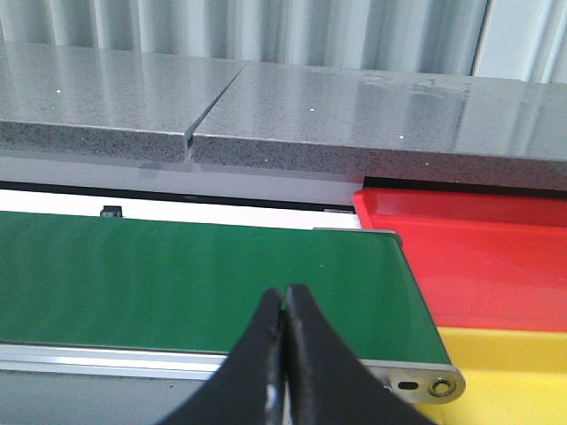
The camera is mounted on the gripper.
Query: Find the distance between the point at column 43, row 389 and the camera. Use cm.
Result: 25.9 cm
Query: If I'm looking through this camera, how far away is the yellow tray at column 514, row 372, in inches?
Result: 13.5 in
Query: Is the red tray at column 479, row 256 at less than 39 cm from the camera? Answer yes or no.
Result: No
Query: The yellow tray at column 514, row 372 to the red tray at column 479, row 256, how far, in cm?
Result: 17.7 cm
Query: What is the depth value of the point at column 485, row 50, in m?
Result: 1.012 m
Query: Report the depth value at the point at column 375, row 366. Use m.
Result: 0.249 m
